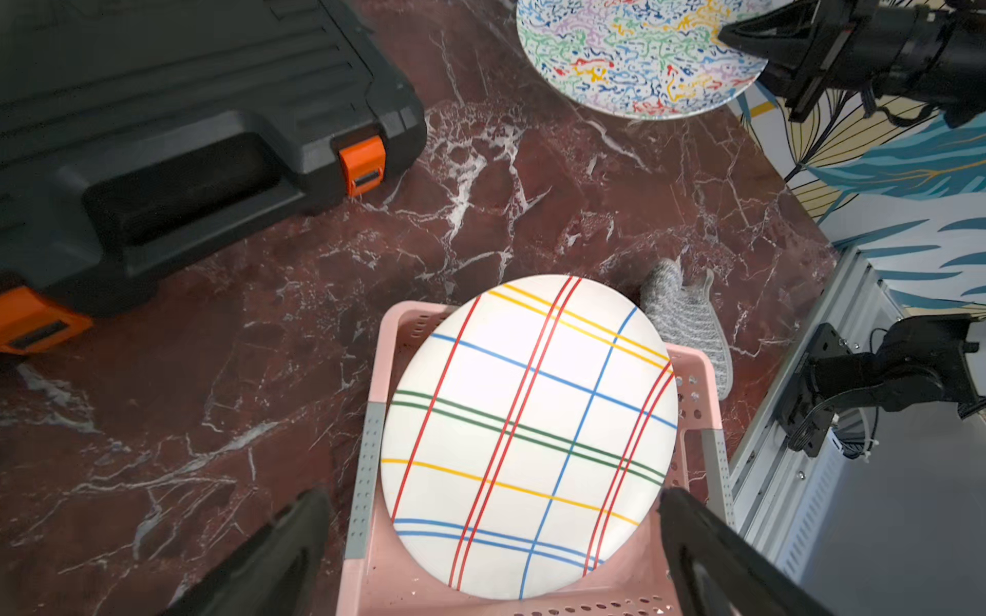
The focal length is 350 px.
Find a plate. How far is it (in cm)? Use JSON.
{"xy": [638, 58], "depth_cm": 37.5}
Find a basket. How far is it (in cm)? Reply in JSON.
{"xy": [385, 584], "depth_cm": 26.2}
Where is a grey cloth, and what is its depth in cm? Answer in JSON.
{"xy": [679, 311], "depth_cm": 39.8}
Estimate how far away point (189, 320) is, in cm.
26.5
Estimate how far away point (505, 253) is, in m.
0.376
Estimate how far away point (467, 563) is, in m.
0.276
